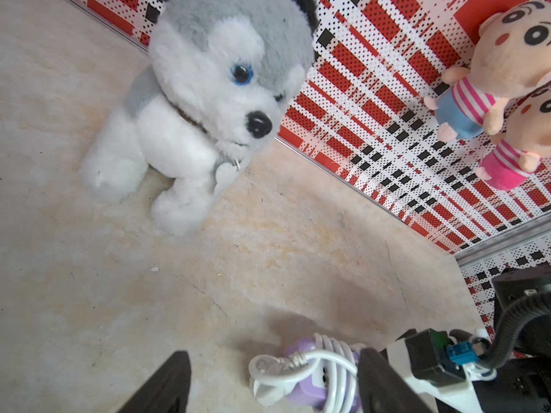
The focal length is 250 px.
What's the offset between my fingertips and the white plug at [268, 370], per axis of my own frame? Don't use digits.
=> left by four millimetres, down by one hundred twenty-five millimetres, forward by eighty-one millimetres
